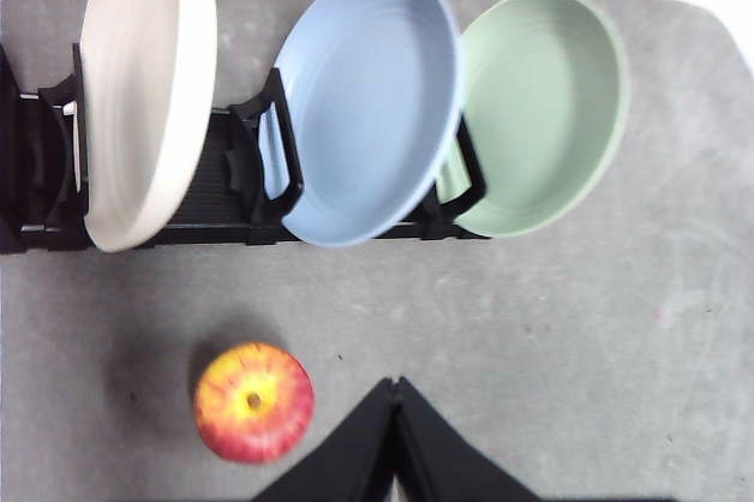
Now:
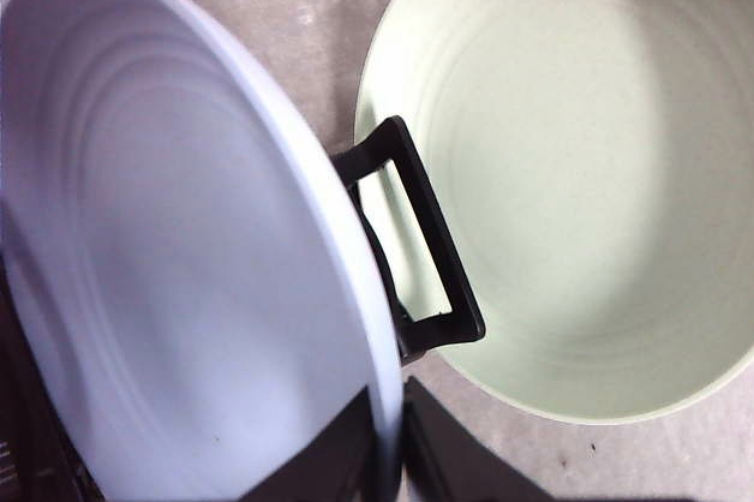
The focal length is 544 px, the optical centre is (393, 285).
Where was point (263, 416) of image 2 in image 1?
[397, 150]
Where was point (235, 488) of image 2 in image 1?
[374, 190]
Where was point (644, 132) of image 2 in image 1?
[576, 90]
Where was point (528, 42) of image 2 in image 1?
[525, 56]
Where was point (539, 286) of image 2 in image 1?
[524, 181]
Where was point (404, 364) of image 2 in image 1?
[440, 237]
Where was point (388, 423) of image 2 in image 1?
moved
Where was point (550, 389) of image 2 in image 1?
[526, 224]
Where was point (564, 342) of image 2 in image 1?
[535, 203]
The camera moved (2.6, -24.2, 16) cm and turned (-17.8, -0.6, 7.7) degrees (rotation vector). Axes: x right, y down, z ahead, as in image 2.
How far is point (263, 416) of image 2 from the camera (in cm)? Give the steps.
Same point in image 1: (397, 150)
Lens distortion: small
Corrected for the turn = (397, 150) rotated by (17.8, 0.6, -7.7) degrees = (371, -50)
Parallax in y = -50 - 416 = -466 px
Pixels from centre = -50 - 285 = -335 px
Depth = (focal length * move down - pixels from centre * move ahead) / parallax = (544 * (-24.2) - (-335) * 16) / (-466) = (-13164.8 - (-5360)) / (-466) = -7804.8 / (-466) = 16.7 cm
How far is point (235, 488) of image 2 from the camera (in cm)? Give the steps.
Same point in image 1: (374, 190)
Lens distortion: small
Corrected for the turn = (374, 190) rotated by (17.8, 0.6, -7.7) degrees = (352, 4)
Parallax in y = 4 - 488 = -484 px
Pixels from centre = 4 - 285 = -281 px
Depth = (focal length * move down - pixels from centre * move ahead) / parallax = (544 * (-24.2) - (-281) * 16) / (-484) = (-13164.8 - (-4496)) / (-484) = -8668.8 / (-484) = 17.9 cm
